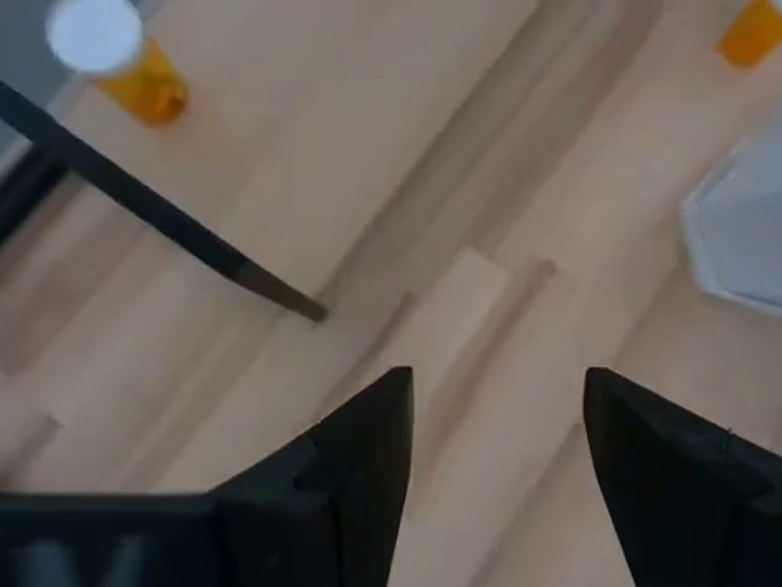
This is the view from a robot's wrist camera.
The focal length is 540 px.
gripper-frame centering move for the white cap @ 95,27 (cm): 19 to the left, then 9 up
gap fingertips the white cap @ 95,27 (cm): 29
